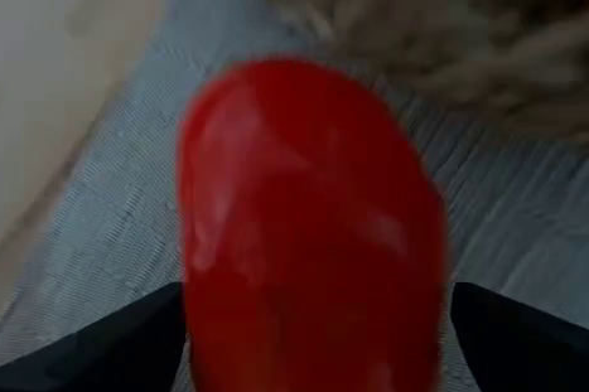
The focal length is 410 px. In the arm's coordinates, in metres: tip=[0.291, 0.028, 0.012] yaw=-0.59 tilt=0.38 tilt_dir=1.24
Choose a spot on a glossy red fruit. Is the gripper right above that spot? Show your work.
Glossy red fruit: at (312, 189)
Going straight down, the gripper lands at: (326, 302)
Offset right in the image ~ -0.003 m
Offset up in the image ~ 0.028 m
Image right, in the arm's axes = (cos(yaw), sin(yaw)) = (cos(-0.59), sin(-0.59)) = (0.831, -0.556)
Image up, in the arm's axes = (-sin(yaw), cos(yaw)) = (0.556, 0.831)
Move = offset right * image right + offset up * image up = -0.003 * (0.831, -0.556) + 0.028 * (0.556, 0.831) = (0.013, 0.025) m
Goal = tip + move = (0.291, 0.028) + (0.013, 0.025) = (0.304, 0.053) m
Length of the move = sqrt(0.013**2 + 0.025**2) = 0.028 m
Lined up (within 0.02 m)? 0.028 >= 0.02, so no
